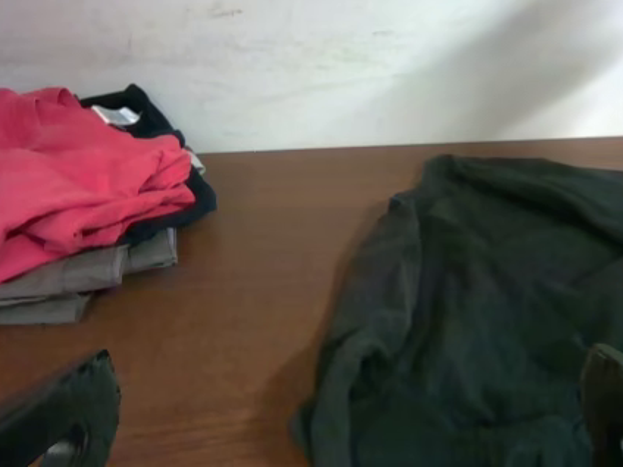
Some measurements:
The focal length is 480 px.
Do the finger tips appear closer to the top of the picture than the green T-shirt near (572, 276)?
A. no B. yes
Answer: A
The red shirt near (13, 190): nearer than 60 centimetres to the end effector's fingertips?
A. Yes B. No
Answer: A
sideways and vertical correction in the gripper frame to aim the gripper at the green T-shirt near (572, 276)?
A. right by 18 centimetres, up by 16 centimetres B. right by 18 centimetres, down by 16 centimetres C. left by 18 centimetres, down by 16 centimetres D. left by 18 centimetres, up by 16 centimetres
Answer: B
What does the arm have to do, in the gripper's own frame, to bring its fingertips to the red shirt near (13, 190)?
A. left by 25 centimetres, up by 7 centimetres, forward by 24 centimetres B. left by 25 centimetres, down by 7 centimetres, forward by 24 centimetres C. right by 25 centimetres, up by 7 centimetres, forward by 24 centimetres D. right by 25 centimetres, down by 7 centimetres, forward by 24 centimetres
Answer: B
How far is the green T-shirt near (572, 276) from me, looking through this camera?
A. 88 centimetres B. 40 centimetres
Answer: B
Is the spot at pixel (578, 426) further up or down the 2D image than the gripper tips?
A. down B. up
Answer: A
